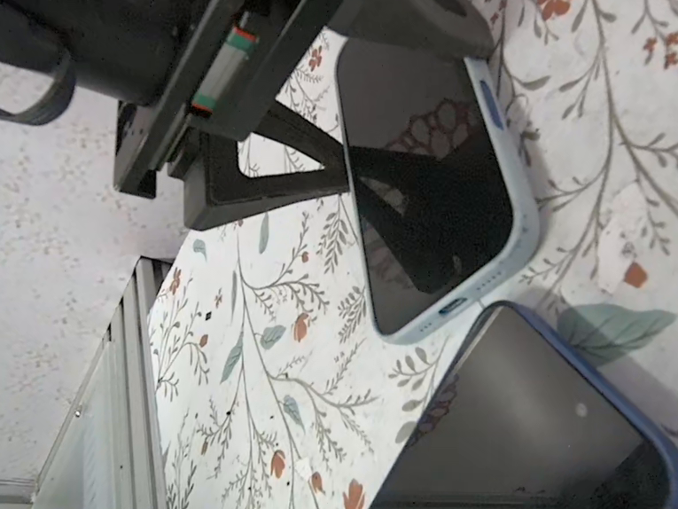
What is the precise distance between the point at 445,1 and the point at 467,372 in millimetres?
114

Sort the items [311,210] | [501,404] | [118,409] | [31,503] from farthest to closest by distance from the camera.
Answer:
[31,503]
[118,409]
[311,210]
[501,404]

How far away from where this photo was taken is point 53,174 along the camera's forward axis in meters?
0.45

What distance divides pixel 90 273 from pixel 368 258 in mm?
354

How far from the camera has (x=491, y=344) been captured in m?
0.17

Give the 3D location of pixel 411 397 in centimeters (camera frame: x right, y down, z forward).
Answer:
(2.6, 4.6, 20.6)

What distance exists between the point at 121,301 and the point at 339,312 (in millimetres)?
333

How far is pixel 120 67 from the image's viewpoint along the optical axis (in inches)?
6.39

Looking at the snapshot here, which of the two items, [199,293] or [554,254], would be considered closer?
[554,254]

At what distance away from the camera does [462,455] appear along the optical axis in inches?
6.74

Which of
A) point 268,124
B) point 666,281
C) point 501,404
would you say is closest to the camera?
point 666,281

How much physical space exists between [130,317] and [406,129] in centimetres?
34.6

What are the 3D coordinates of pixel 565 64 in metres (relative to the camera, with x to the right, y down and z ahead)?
(0.072, -0.056, 0.184)

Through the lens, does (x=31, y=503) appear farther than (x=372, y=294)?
Yes

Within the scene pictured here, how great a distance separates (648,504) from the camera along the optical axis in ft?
0.41

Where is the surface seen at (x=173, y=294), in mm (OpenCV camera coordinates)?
(-114, 26, 424)

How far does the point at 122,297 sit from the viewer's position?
530 millimetres

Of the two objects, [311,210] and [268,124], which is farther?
[311,210]

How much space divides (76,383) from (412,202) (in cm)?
46.7

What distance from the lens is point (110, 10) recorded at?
0.15 m

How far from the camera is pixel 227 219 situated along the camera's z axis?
8.62 inches

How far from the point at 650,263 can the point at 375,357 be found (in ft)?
0.36

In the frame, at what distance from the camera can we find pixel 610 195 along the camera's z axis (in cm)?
16.1
